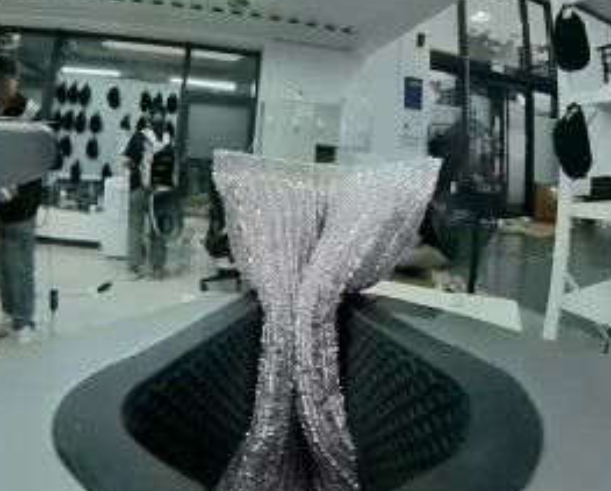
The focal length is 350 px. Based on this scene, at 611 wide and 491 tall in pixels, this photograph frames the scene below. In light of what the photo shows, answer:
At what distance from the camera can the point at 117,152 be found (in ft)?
11.995

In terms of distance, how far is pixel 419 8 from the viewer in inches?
102.84

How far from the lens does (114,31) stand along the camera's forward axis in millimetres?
3206

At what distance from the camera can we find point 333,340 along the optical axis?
4.36 inches

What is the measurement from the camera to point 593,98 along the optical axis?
0.981m

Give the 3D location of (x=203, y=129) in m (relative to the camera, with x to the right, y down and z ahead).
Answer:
(-1.217, -1.307, 3.835)

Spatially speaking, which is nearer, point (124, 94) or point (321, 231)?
point (321, 231)

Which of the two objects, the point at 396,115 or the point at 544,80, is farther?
the point at 544,80

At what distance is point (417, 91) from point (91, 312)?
431.9cm

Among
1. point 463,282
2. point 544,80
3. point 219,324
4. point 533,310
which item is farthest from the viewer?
point 544,80

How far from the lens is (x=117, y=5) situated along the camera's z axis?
9.712 ft

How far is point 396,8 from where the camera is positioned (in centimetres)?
283.8

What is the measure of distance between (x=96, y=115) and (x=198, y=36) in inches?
60.47

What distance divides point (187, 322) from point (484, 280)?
121.63 inches

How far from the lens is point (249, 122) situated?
3.938m

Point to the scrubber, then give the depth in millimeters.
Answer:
[305,312], 108 millimeters

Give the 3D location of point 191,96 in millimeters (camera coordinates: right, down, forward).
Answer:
(-1365, -1675, 3706)

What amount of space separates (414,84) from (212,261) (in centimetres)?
334.7
